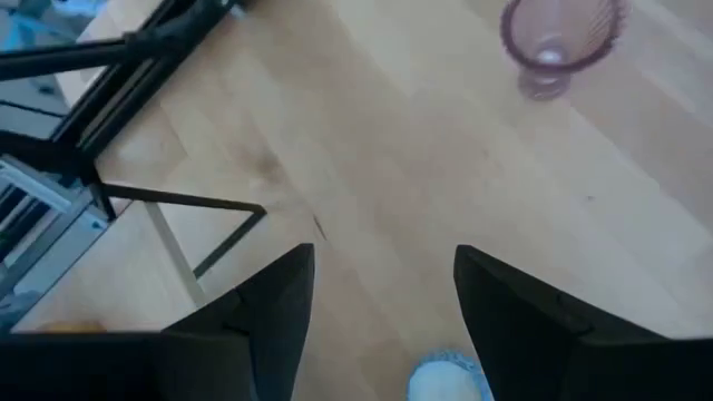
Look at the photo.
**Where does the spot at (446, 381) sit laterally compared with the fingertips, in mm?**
58 to the right

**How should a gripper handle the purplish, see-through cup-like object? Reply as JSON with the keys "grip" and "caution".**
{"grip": "close gently around the sides and keep it upright", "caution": "it may be breakable, so avoid squeezing hard or knocking it"}

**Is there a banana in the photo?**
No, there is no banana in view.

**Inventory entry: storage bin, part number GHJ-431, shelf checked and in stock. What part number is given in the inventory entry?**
GHJ-431

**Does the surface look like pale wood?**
Yes, pale wood.

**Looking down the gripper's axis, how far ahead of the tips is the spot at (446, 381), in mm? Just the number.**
111

